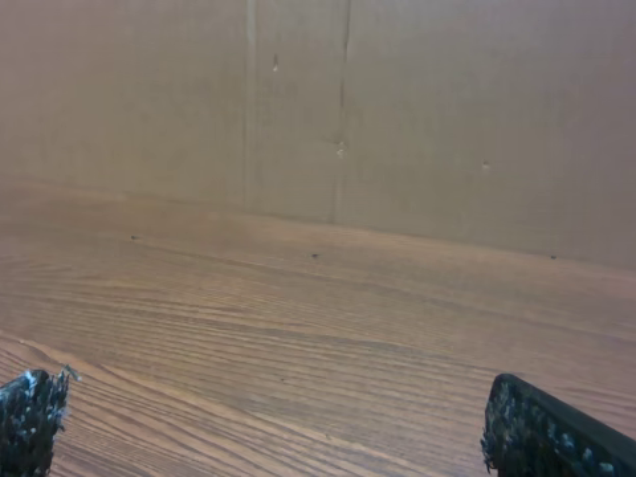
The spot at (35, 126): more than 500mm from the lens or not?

yes

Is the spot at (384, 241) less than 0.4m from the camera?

no

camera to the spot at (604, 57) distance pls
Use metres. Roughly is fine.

The spot at (604, 57) sits about 0.50m away.

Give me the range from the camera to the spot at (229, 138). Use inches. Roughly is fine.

Depth: 26in.

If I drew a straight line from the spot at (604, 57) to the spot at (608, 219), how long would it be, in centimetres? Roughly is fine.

Around 19cm, point to point.

